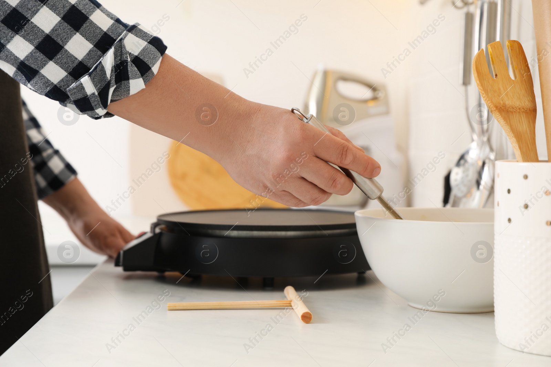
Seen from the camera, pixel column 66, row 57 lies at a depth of 78.5 cm.
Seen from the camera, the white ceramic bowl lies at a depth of 79.8 cm.
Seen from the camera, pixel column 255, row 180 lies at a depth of 87.3 cm.
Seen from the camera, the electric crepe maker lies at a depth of 91.9 cm.
